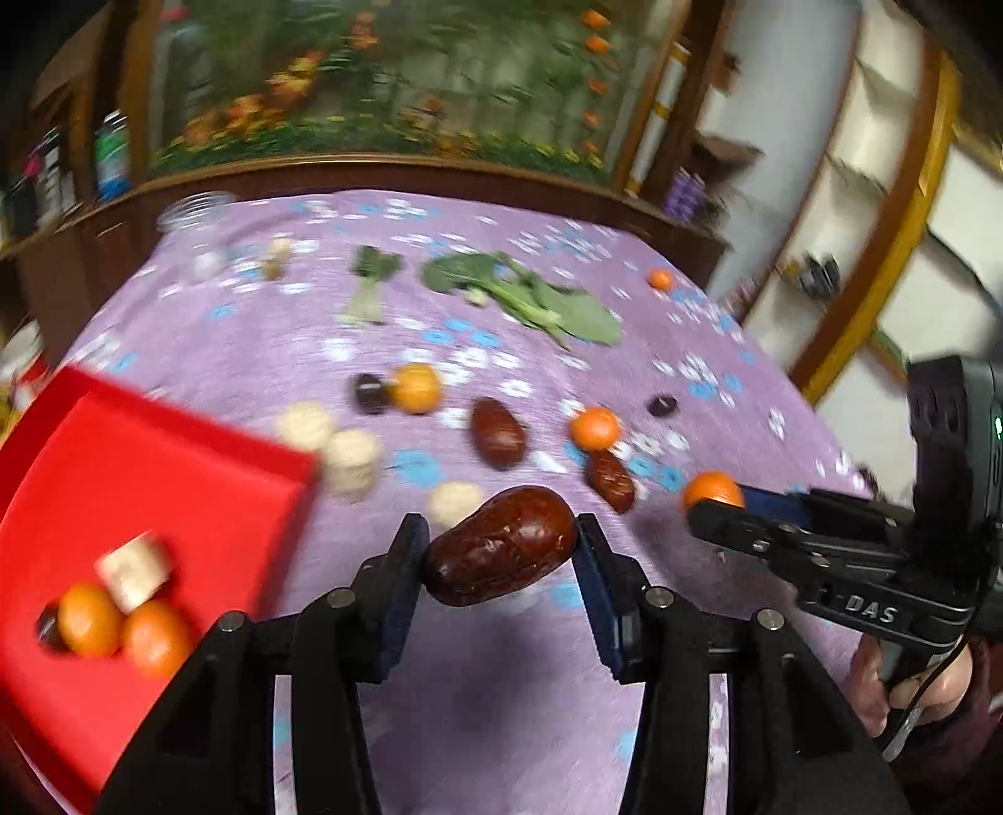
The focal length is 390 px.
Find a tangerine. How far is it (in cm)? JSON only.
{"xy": [597, 425], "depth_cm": 24.3}
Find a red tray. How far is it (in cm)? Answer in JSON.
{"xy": [220, 485], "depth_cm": 16.9}
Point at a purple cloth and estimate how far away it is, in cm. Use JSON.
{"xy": [499, 711], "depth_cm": 13.4}
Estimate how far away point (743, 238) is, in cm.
136.1
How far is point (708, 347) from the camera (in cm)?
43.4
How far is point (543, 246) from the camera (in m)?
0.53
